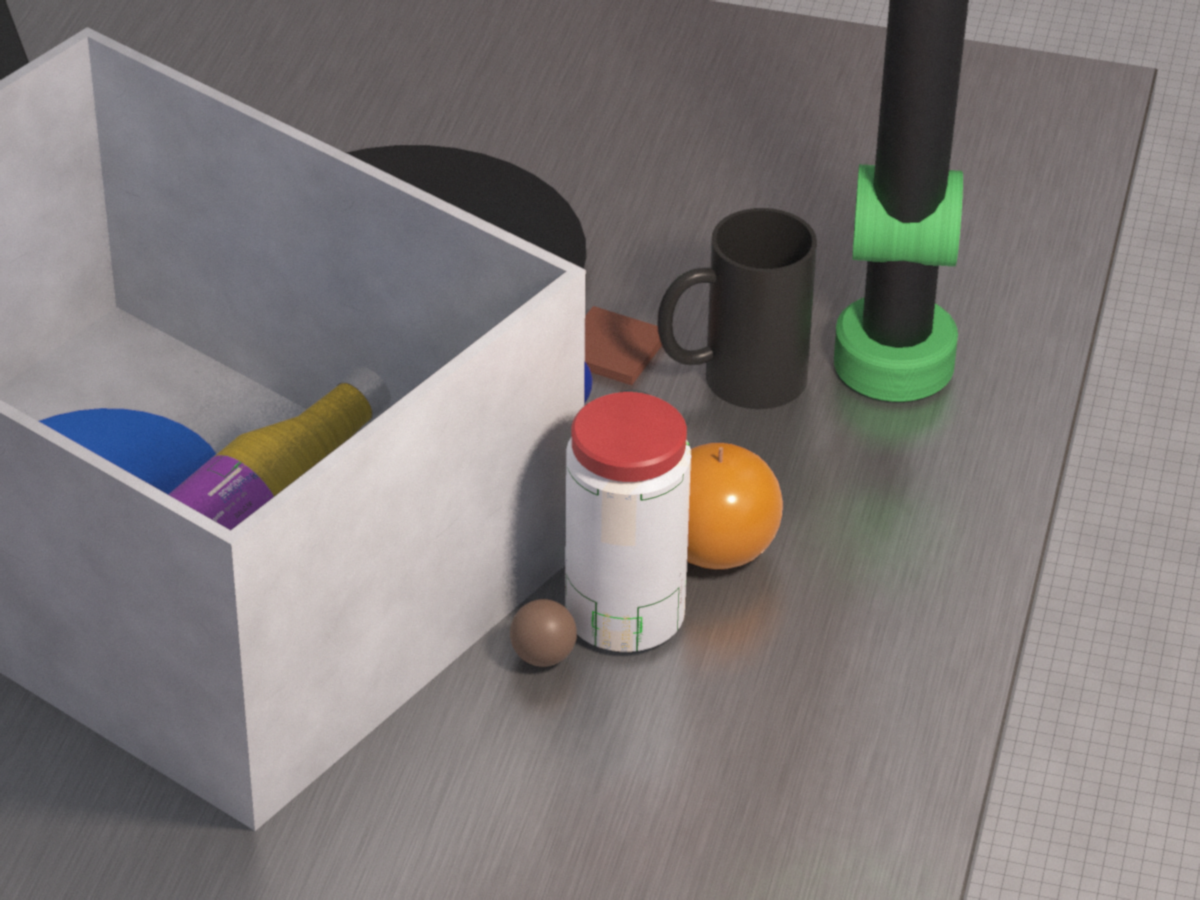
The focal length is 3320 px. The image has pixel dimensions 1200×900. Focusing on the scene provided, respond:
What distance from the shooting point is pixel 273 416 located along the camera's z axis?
2151 millimetres

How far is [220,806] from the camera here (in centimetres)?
189.2

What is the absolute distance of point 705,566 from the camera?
203.1 centimetres

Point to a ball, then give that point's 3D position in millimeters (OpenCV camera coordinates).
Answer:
(543, 632), at (-33, 108, 1958)

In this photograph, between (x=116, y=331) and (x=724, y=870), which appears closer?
(x=724, y=870)

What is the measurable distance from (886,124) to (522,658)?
396mm

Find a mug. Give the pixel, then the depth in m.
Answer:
(752, 308), 2.113 m

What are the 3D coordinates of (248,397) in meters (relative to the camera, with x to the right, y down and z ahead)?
(-0.229, -0.034, 2.166)

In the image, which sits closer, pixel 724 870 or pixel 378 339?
pixel 724 870

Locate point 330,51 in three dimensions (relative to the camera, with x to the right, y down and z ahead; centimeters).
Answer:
(-20.1, -29.7, 247.4)

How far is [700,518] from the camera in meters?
2.00

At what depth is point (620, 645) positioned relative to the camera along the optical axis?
198.4cm

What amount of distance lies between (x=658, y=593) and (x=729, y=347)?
239 mm

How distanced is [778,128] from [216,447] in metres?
0.52

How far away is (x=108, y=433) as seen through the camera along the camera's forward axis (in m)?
2.12

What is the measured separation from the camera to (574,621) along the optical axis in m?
1.98

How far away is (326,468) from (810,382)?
498 millimetres

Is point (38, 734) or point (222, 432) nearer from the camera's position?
point (38, 734)

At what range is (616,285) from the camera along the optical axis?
2.27 m
